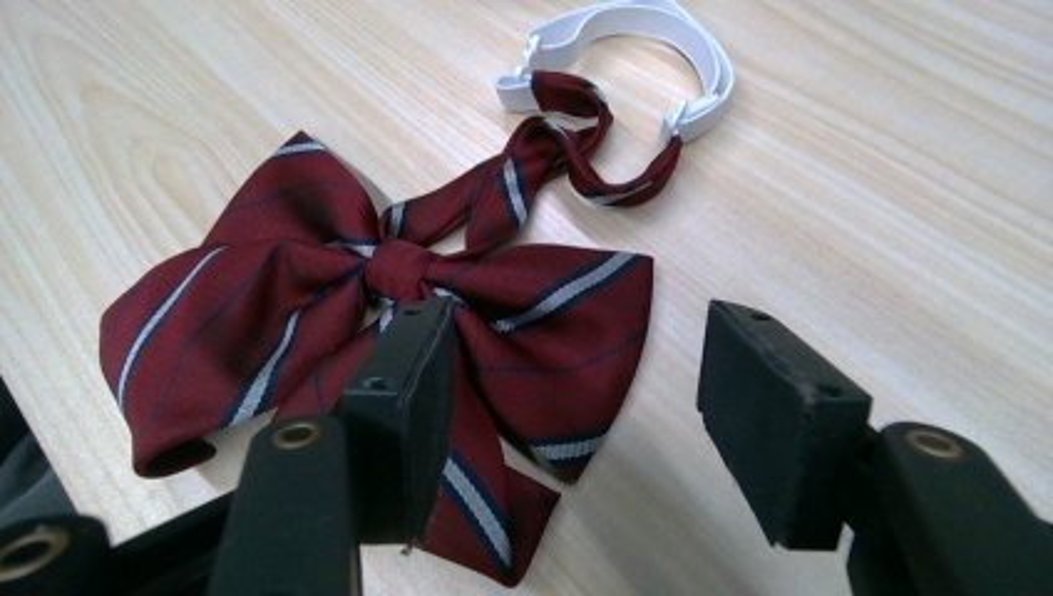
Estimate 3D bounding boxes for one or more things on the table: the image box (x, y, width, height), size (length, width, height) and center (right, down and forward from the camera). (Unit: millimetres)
1. red striped bow tie: [102, 72, 578, 514], [135, 134, 20], [-36, -11, 146] mm

